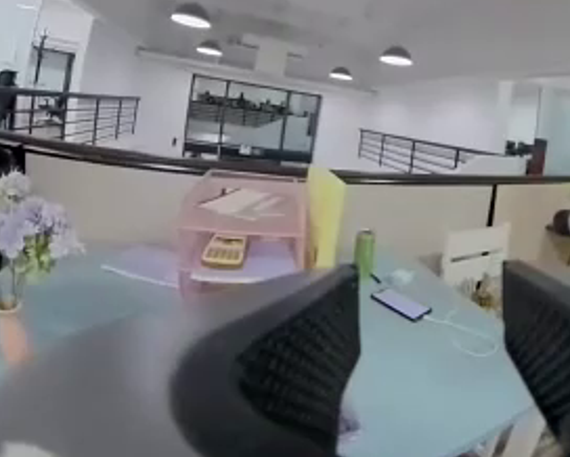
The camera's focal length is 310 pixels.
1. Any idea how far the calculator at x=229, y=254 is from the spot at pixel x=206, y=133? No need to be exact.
Looks like 6.8 m.
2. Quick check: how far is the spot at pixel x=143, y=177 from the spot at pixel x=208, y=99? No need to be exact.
Just about 6.4 m.
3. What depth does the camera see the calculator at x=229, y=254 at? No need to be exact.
The depth is 0.7 m.
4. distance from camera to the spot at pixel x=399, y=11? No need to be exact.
Approximately 4.3 m.
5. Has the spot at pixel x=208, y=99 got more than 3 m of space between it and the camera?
yes
